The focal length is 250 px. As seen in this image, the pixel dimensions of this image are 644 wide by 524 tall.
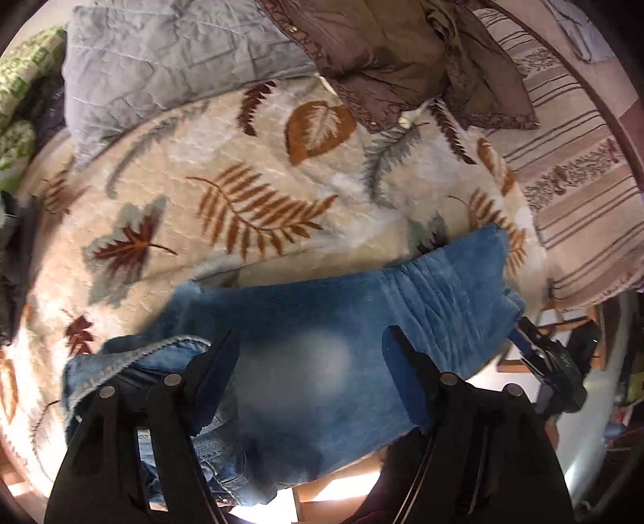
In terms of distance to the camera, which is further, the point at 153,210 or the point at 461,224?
the point at 461,224

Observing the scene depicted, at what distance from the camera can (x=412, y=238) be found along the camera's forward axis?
0.299 metres

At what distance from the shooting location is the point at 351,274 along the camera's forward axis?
9.95 inches

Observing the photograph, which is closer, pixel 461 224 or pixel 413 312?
pixel 413 312

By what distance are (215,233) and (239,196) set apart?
0.184ft

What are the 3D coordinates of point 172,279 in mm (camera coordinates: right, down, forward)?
(-152, 17, 246)

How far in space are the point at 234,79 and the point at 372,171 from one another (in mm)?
276

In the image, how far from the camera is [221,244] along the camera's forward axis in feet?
0.887

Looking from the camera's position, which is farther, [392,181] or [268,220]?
[392,181]

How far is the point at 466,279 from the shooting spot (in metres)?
0.254

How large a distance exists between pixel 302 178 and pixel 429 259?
0.617 feet

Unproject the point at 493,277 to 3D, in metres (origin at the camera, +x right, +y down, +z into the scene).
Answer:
(0.241, 0.018, 0.258)

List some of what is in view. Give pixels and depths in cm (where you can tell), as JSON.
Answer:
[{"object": "leaf-print blanket", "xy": [258, 194], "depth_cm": 29.9}, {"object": "striped sheet", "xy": [584, 194]}]

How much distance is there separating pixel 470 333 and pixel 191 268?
1.103ft

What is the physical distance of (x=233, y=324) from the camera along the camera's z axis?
0.215 m

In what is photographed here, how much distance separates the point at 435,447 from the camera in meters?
0.045

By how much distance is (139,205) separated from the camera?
0.272 m

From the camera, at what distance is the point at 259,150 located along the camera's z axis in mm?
319
